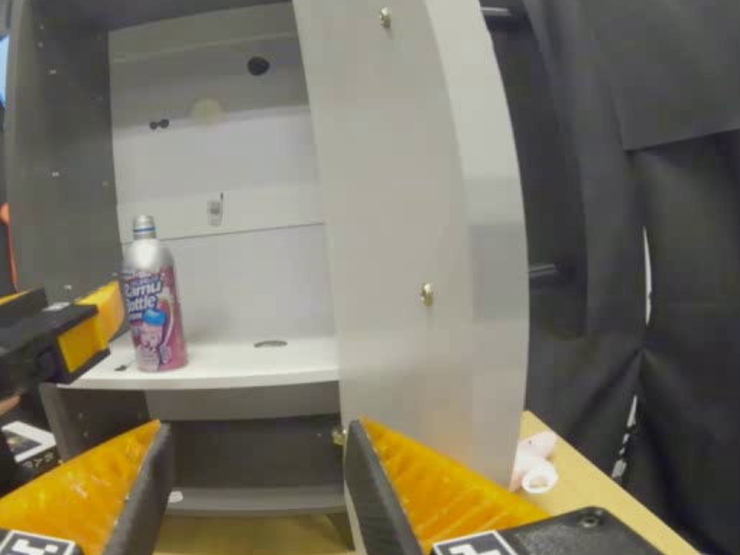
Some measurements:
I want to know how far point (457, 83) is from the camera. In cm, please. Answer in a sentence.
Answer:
Measured from the camera, point (457, 83) is 9.6 centimetres away.
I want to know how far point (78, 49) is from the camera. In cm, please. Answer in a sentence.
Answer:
Measured from the camera, point (78, 49) is 54.9 centimetres away.
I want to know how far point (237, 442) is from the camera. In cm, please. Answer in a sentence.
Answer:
Measured from the camera, point (237, 442) is 67.4 centimetres away.
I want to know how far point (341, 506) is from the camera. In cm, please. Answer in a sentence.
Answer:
Measured from the camera, point (341, 506) is 52.4 centimetres away.
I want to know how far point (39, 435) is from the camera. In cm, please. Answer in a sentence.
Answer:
Measured from the camera, point (39, 435) is 65.1 centimetres away.
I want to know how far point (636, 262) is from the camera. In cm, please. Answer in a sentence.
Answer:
Measured from the camera, point (636, 262) is 109.5 centimetres away.
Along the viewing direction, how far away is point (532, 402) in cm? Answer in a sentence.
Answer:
Point (532, 402) appears at a camera distance of 116.3 centimetres.
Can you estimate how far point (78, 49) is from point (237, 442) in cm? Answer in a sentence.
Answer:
The vector from point (237, 442) to point (78, 49) has a length of 76.9 centimetres.
